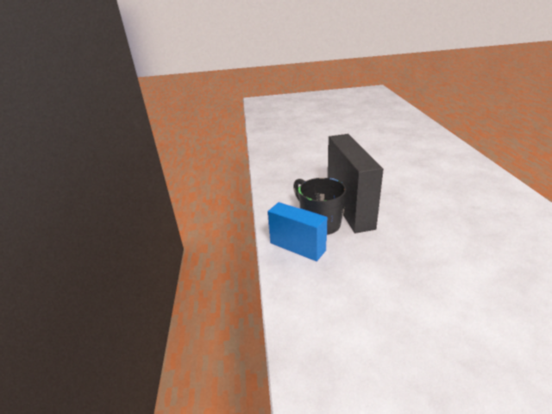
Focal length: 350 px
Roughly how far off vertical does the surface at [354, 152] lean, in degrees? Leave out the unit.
90
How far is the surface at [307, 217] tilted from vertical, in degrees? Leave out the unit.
90
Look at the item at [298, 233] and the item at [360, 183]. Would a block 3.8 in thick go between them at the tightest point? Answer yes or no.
No.
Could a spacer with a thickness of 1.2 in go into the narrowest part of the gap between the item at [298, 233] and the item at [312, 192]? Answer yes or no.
No.
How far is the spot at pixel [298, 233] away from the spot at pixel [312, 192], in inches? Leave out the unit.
4.4
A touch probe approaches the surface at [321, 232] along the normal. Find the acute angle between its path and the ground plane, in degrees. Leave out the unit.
0
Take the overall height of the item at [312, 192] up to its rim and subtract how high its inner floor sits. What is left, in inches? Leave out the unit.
2.5
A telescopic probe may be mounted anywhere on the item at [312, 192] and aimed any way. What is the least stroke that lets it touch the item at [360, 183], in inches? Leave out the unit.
0.2
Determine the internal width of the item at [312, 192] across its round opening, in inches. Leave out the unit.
2.7
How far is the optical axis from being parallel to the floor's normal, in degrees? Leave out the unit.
57
